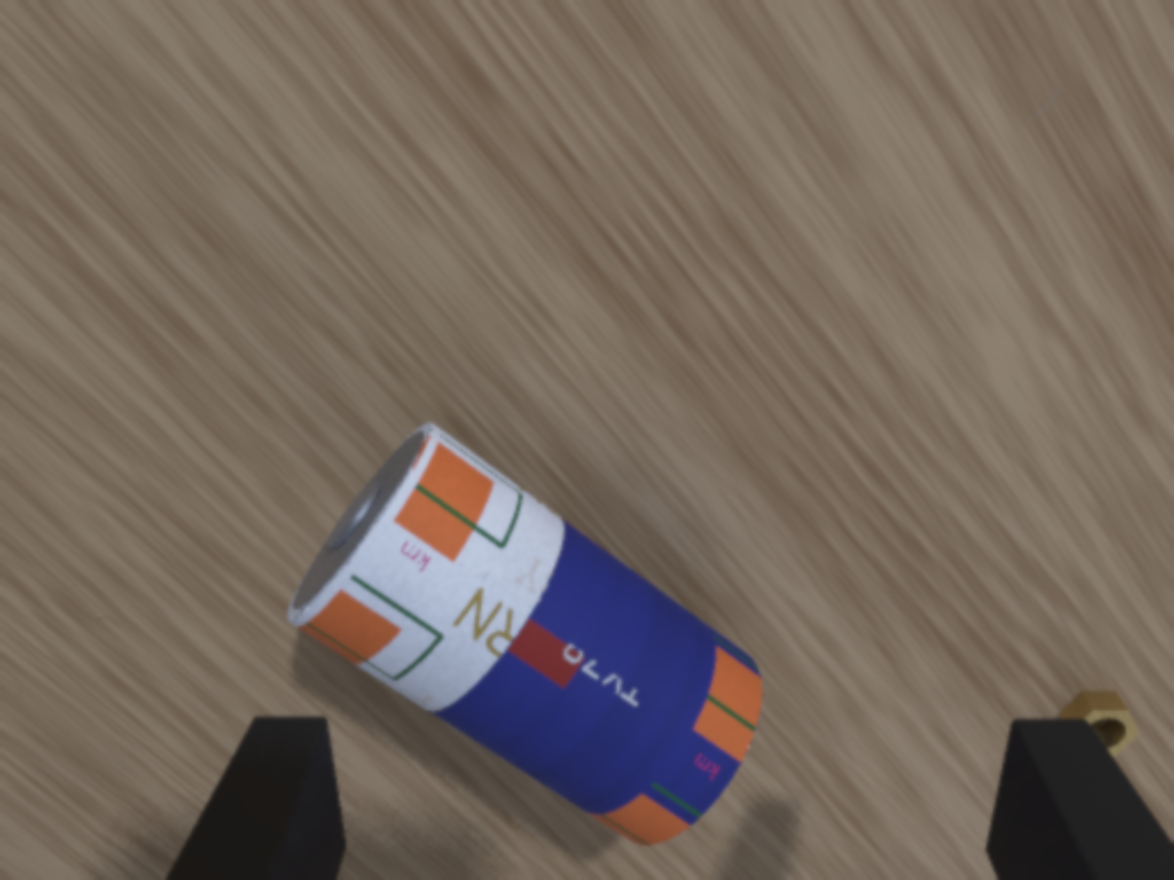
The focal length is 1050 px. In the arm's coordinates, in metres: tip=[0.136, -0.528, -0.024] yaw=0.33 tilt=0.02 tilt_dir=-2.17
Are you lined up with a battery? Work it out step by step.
Battery: pixel (533, 640)
Spot straight below the gripper: (655, 531)
Offset right in the image ≈ -0.016 m
Offset up in the image ≈ 0.001 m
Image right, in the arm's axes = (cos(yaw), sin(yaw)) = (cos(0.33), sin(0.33)) = (0.946, 0.324)
Image up, in the arm's axes = (-sin(yaw), cos(yaw)) = (-0.324, 0.946)
Move = offset right × image right + offset up × image up = -0.016 × (0.946, 0.324) + 0.001 × (-0.324, 0.946) = (-0.015, -0.004) m
Target = tip + move = (0.136, -0.528) + (-0.015, -0.004) = (0.121, -0.532) m
Distance to move = √((-0.015)² + (-0.004)²) = 0.016 m
Lined up (within 0.02 m)? 0.016 < 0.02, so yes
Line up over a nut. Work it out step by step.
Nut: pixel (1101, 709)
Spot straight below the gripper: (655, 531)
Offset right in the image ≈ 0.072 m
Offset up in the image ≈ -0.030 m
Image right, in the arm's axes = (cos(yaw), sin(yaw)) = (cos(0.33), sin(0.33)) = (0.946, 0.324)
Image up, in the arm's axes = (-sin(yaw), cos(yaw)) = (-0.324, 0.946)
Move = offset right × image right + offset up × image up = 0.072 × (0.946, 0.324) + (-0.030) × (-0.324, 0.946) = (0.078, -0.005) m
Target = tip + move = (0.136, -0.528) + (0.078, -0.005) = (0.214, -0.533) m
Distance to move = √(0.078² + (-0.005)²) = 0.078 m
Lined up already (within 0.02 m)? 0.078 ≥ 0.02, so no
